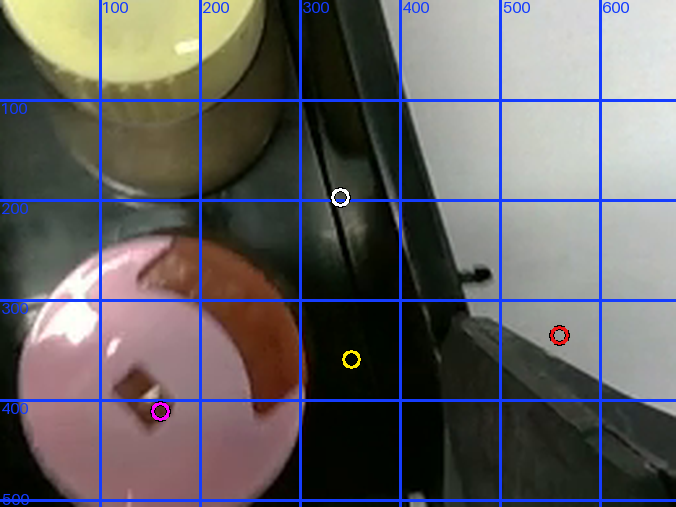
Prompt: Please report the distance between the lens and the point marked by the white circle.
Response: 26.2 centimetres

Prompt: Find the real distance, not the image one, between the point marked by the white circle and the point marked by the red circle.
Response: 7.1 centimetres

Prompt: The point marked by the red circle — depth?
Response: 28.4 centimetres

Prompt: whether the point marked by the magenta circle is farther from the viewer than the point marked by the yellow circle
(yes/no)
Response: no

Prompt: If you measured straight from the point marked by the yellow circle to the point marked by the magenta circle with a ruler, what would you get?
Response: 11.4 centimetres

